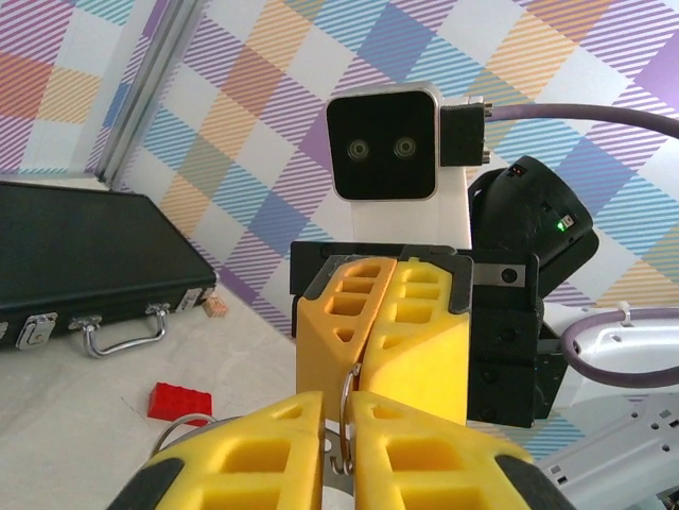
point <121, 175> observed depth - 81.2 cm.
how much farther point <83, 168> is than point <52, 29> - 20.7 cm.
camera range to point <364, 115> - 15.9 cm.
